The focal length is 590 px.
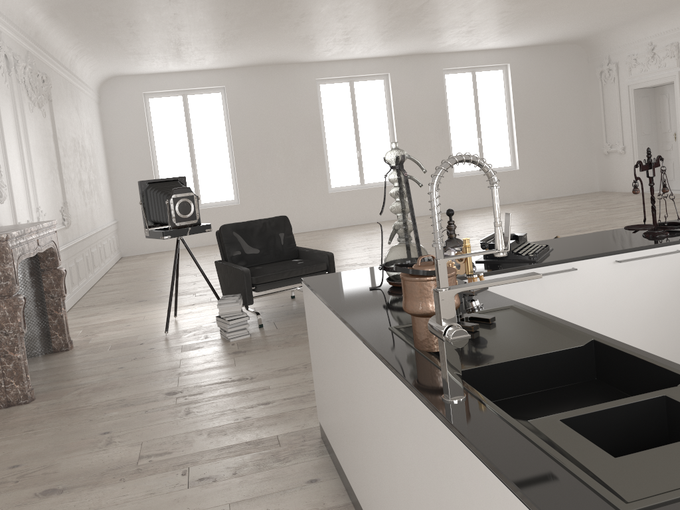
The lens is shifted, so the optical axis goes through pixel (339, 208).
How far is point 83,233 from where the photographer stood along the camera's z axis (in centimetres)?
906

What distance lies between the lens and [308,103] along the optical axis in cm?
1339

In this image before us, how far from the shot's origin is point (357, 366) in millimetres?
2092

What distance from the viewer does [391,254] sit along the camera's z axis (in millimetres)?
2634

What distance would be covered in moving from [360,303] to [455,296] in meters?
0.76

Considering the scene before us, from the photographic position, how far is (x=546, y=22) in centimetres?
1185

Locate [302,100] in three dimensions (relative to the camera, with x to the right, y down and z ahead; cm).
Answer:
(-85, -244, 1335)

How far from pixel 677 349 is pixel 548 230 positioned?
6777 millimetres

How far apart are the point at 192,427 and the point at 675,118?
1334cm

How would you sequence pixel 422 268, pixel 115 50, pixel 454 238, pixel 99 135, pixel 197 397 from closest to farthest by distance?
1. pixel 422 268
2. pixel 454 238
3. pixel 197 397
4. pixel 115 50
5. pixel 99 135

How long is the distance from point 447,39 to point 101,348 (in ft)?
31.5

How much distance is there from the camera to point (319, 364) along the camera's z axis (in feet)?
9.62

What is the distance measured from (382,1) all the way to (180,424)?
23.2ft

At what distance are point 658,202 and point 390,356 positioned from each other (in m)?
11.6

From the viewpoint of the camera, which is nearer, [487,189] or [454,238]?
[454,238]

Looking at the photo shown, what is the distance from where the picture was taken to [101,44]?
9.51 m

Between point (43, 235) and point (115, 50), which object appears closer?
point (43, 235)

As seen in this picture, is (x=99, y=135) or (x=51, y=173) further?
(x=99, y=135)

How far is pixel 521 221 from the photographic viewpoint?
11103mm

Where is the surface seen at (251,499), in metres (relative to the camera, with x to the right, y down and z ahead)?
(-0.40, 1.33, 2.68)

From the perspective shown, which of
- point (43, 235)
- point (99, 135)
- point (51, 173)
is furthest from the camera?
point (99, 135)

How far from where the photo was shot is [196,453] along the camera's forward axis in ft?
10.5

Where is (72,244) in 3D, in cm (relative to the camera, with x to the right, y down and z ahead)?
(-366, 50, 801)
